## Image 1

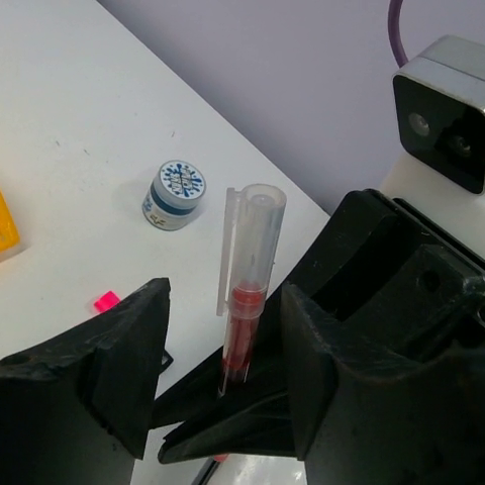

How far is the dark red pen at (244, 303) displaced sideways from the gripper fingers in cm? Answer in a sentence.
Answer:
My estimate is 0.8 centimeters to the right.
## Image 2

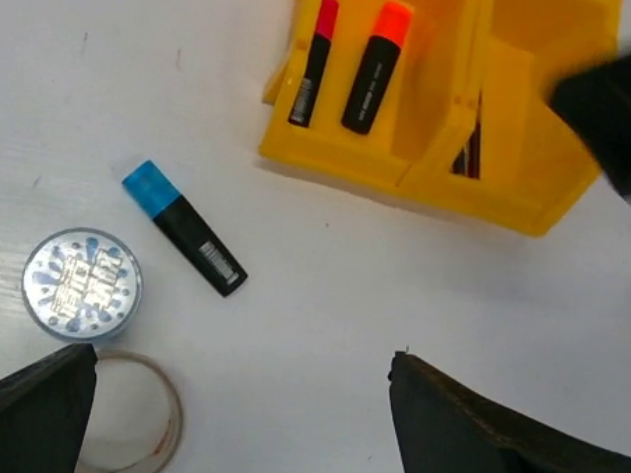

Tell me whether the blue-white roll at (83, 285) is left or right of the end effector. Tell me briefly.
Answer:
Left, no doubt.
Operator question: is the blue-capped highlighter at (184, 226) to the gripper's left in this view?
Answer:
yes
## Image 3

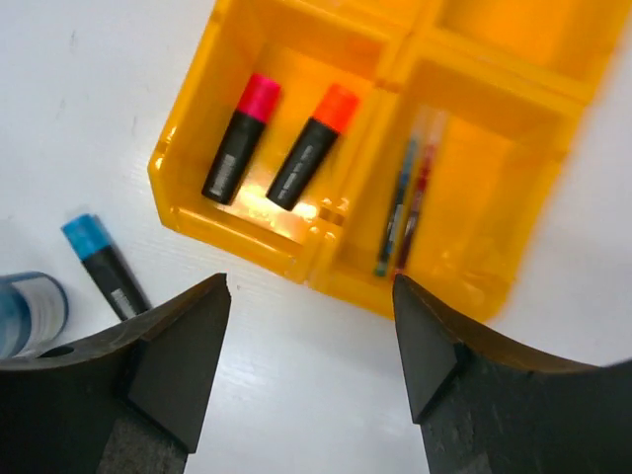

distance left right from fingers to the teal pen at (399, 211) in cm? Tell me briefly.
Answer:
Probably 6.4 centimeters to the right.
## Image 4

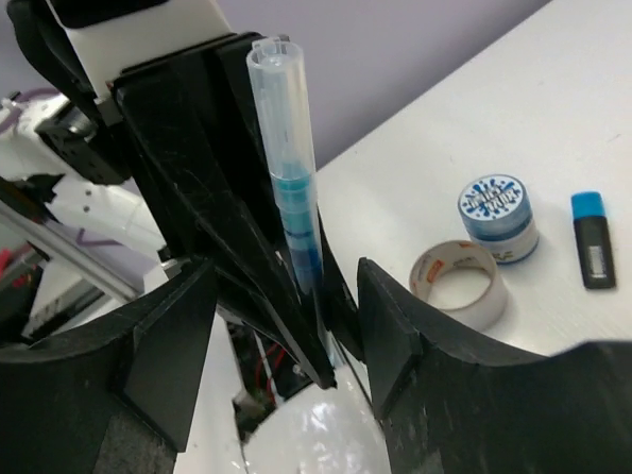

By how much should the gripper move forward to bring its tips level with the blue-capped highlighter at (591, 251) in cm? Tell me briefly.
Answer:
13.8 centimeters in the pointing direction.
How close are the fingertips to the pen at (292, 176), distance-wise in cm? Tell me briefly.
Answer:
Looks like 6.0 centimeters.
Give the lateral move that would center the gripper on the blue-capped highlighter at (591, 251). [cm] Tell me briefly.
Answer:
Just about 27.0 centimeters to the right.
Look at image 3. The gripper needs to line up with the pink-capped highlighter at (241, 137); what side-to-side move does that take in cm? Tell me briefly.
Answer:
Maybe 6.1 centimeters to the left.
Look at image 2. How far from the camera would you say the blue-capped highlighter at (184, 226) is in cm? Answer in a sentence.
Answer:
The depth is 36.7 centimeters.
